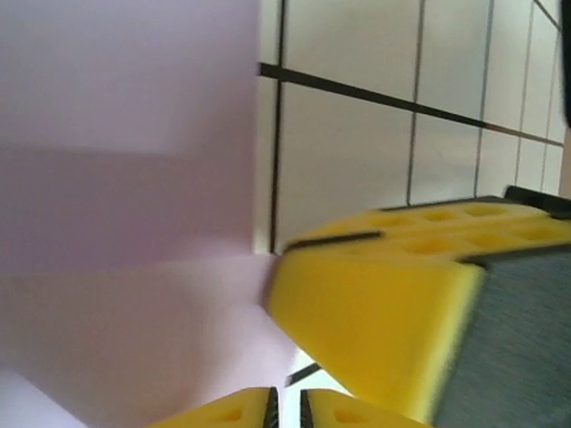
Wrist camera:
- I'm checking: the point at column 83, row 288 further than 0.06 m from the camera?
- Yes.
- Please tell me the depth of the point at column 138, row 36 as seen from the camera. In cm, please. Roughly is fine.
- I'd say 11 cm.
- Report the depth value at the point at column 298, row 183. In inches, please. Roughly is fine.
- 7 in or so.
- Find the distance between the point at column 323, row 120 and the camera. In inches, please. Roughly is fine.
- Close to 7 in.
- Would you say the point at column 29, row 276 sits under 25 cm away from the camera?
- Yes.
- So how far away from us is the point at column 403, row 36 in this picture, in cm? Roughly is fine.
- Around 22 cm.
